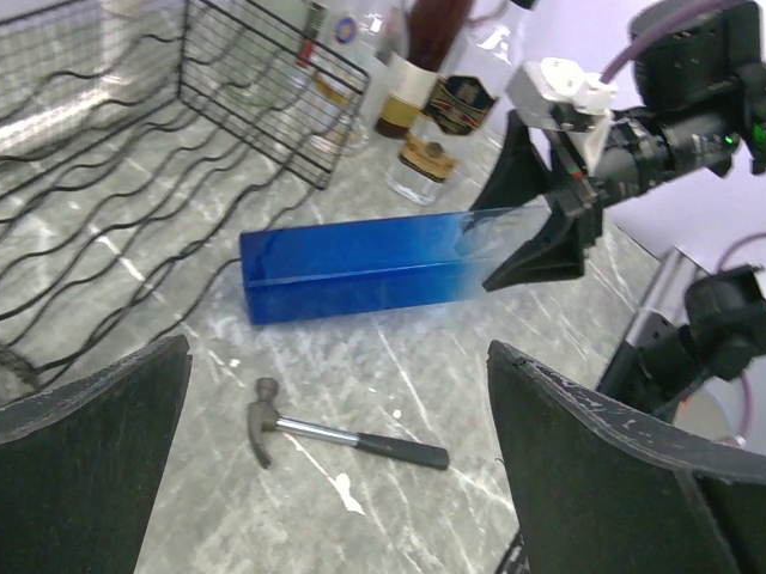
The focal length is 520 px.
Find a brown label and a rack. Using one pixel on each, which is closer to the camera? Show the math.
Brown label: pixel (424, 156), depth ≈ 57.1 cm
Rack: pixel (74, 144), depth ≈ 48.4 cm
Comparison: 48.4 < 57.1
Closer: rack
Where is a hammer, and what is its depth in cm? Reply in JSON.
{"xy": [265, 421], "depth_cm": 38.3}
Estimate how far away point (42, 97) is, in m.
0.505
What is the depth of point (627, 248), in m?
0.737
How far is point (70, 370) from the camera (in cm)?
36.5
